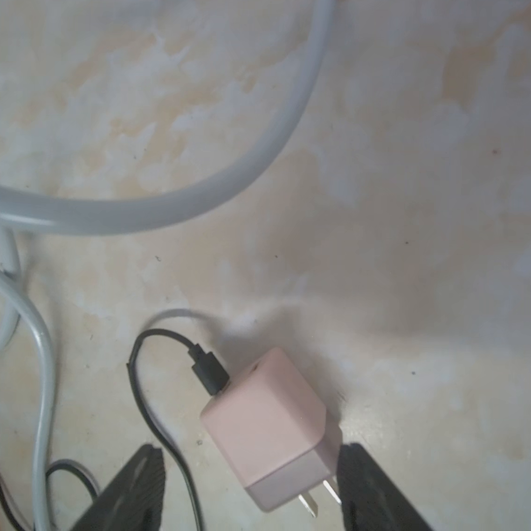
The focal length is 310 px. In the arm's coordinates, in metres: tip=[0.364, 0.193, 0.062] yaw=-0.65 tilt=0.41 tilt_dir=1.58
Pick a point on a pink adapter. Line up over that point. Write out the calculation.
Pink adapter: pixel (268, 426)
Going straight down, the gripper lands at: (266, 407)
Gap right in the image ≈ 0.001 m
Gap up in the image ≈ -0.007 m
Image right, in the arm's axes = (cos(yaw), sin(yaw)) = (cos(-0.65), sin(-0.65)) = (0.796, -0.605)
Image up, in the arm's axes = (-sin(yaw), cos(yaw)) = (0.605, 0.796)
Move = gap right × image right + gap up × image up = 0.001 × (0.796, -0.605) + (-0.007) × (0.605, 0.796) = (-0.003, -0.006) m
Target = tip + move = (0.364, 0.193) + (-0.003, -0.006) = (0.361, 0.187) m
Distance to move = √((-0.003)² + (-0.006)²) = 0.007 m
Lined up before moving (within 0.02 m)? 0.007 < 0.02, so yes
